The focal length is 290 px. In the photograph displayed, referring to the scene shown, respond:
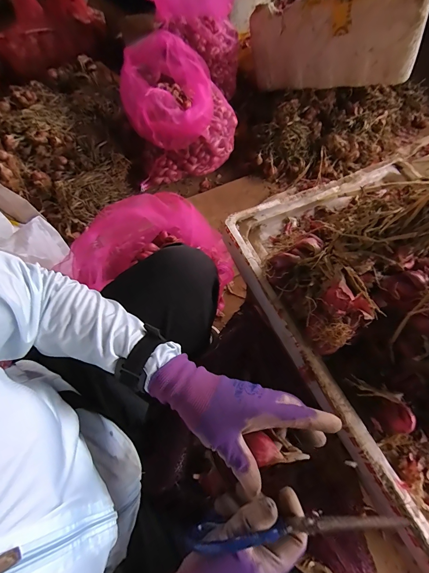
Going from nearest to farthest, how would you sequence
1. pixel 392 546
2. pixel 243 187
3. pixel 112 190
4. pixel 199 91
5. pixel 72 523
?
pixel 72 523, pixel 392 546, pixel 199 91, pixel 112 190, pixel 243 187

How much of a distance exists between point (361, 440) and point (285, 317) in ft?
0.59

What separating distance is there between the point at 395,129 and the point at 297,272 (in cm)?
119.0

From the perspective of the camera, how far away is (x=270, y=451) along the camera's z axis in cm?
28.7

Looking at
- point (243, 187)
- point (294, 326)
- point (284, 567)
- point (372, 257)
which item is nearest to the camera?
point (284, 567)

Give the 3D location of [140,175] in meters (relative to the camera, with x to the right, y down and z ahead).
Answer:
(-0.268, -0.400, 1.051)

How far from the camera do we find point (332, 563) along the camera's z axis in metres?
0.36

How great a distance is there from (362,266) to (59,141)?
981 millimetres

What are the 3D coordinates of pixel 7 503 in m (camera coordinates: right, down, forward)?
(-0.131, 0.137, 0.184)

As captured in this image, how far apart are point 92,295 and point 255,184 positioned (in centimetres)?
90.0

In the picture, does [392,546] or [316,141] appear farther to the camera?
[316,141]

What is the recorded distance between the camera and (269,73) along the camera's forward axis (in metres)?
1.16

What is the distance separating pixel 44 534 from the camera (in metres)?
0.19

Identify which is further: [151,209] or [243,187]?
[243,187]

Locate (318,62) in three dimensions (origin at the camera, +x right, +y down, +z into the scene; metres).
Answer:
(0.386, -0.831, 1.079)

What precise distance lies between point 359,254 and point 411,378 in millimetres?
188

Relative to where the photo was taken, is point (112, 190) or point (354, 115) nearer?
point (112, 190)

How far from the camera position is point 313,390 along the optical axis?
411 mm

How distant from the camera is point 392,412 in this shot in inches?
14.81

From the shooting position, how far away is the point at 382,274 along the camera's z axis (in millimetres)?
388

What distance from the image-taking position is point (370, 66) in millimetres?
1034

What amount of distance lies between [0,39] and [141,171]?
0.71 meters

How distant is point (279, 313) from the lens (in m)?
0.43
